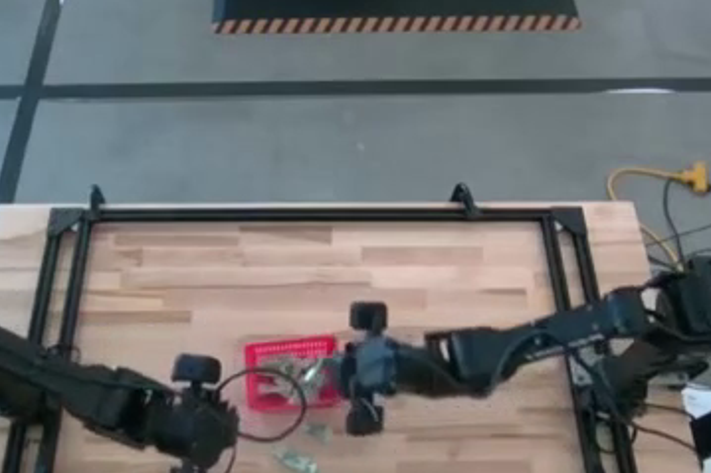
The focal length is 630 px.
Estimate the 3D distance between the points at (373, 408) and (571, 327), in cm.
29.7
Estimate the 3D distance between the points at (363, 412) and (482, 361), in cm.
19.5
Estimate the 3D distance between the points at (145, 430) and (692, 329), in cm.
61.2
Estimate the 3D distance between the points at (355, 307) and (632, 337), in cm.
34.7
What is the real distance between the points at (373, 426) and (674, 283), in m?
0.41
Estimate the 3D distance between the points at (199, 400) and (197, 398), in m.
0.008
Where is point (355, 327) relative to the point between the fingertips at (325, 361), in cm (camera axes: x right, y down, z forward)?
3.8, -5.4, -8.1
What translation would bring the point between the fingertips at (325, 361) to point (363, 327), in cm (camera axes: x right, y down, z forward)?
4.9, -5.4, -8.6
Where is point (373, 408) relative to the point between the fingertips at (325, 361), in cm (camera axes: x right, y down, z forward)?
6.4, 6.0, -7.3
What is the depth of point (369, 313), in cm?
87.3
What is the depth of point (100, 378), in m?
0.71
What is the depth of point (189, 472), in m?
0.85
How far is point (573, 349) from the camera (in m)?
0.72
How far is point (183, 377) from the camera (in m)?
0.88
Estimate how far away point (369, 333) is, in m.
0.89
